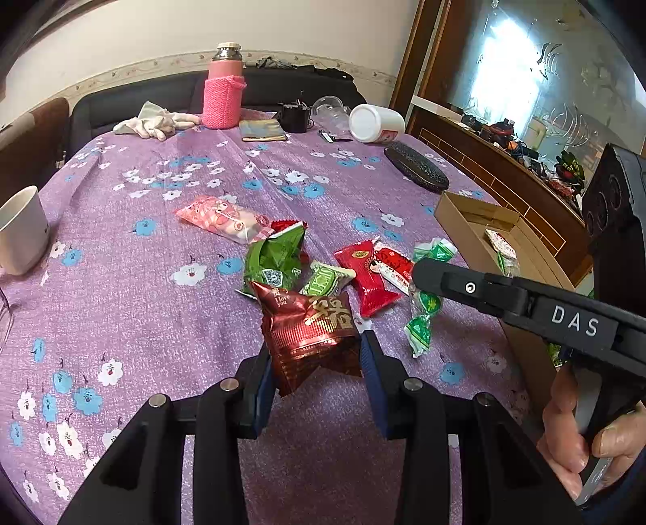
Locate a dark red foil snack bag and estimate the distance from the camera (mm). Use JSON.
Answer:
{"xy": [308, 327], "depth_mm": 103}

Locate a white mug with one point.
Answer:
(20,230)

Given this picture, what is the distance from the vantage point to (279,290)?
4.41 inches

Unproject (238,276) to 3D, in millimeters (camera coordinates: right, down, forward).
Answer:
(-62, 3, 180)

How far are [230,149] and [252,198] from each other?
0.158 meters

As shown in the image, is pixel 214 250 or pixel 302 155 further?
pixel 302 155

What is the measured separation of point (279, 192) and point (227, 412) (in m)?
0.229

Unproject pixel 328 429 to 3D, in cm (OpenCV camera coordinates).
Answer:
(0.4, 8.8, 11.8)

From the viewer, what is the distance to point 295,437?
0.112 metres

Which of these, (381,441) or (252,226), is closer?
(381,441)

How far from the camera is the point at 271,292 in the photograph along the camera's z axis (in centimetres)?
11.1

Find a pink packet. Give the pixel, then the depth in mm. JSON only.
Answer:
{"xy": [224, 218], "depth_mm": 196}

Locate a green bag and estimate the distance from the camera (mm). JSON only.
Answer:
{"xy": [274, 258], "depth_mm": 163}

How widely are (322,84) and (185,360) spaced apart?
1.596 m

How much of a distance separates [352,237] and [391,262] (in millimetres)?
46

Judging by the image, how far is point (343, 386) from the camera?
138 millimetres

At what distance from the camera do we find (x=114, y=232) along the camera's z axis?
180 millimetres

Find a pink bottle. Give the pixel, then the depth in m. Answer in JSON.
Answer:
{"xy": [224, 89], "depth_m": 0.349}

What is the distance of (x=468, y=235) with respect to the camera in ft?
0.802

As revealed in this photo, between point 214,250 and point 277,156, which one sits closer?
point 214,250

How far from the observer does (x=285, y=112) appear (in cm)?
42.3

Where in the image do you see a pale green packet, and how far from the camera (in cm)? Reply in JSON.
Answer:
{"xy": [327, 278], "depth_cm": 16.8}

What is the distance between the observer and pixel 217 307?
0.517 feet
